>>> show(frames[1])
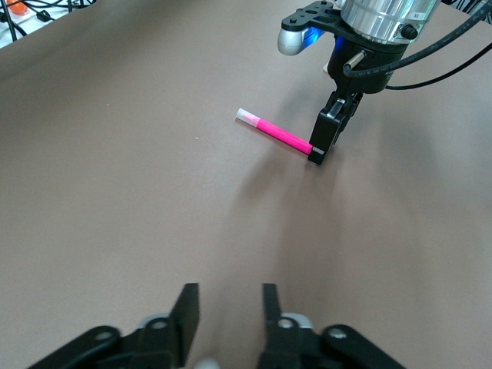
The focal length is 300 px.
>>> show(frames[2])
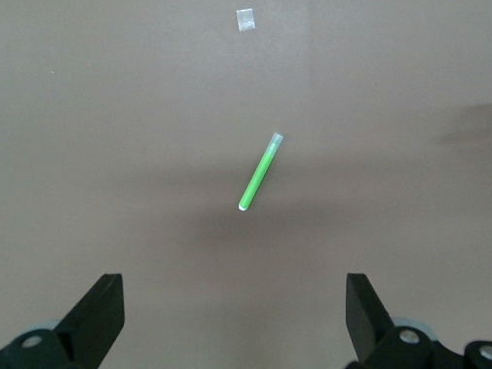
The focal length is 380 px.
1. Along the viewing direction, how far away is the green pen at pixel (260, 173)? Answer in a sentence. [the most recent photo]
The distance between the lens and the green pen at pixel (260, 173) is 22.8 inches.
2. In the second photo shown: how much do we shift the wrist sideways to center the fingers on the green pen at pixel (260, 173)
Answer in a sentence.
The lateral shift required before the jaws line up with the green pen at pixel (260, 173) is 0.5 inches to the right.
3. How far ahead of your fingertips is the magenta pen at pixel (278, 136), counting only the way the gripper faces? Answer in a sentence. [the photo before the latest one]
Ignoring sideways offset, the magenta pen at pixel (278, 136) is ahead of the fingertips along the gripper's pointing direction by 11.5 inches.
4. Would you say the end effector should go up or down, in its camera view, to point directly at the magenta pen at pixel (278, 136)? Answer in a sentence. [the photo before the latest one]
Aiming the end effector at the magenta pen at pixel (278, 136) requires, in the camera image, a move up.
